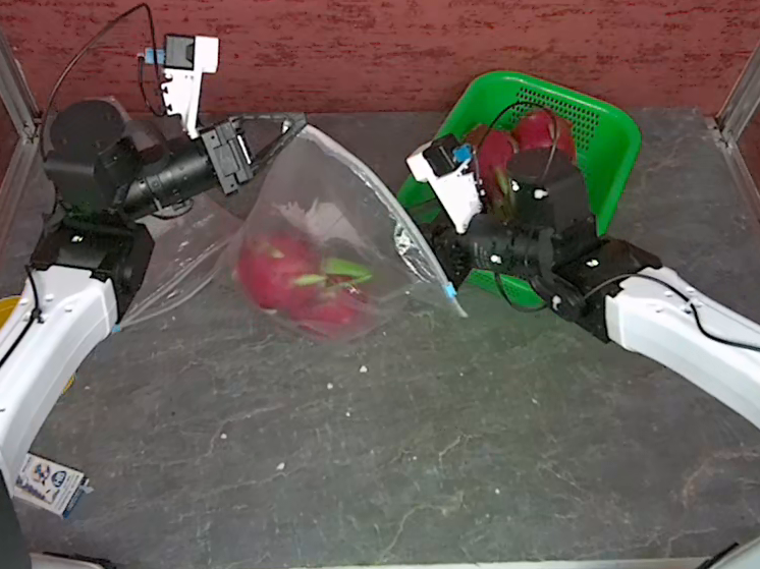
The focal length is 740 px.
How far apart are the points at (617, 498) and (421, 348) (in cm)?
28.8
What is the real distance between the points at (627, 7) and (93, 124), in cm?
83.0
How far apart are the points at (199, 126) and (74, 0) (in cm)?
56.7
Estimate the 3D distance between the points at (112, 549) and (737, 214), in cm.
97.6
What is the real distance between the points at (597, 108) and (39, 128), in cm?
91.5
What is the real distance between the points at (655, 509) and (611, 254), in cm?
39.3
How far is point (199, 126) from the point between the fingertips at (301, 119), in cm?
10.3
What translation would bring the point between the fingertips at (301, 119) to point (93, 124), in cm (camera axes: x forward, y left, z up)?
-12.1, 15.6, -1.5
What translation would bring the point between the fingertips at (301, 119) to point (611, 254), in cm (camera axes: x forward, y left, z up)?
-5.9, -27.4, -12.3
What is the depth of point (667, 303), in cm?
57.7
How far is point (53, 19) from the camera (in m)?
1.121
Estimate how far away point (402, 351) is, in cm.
96.7
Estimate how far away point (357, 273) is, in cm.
82.1
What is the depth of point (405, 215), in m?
0.725
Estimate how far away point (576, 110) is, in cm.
114.8
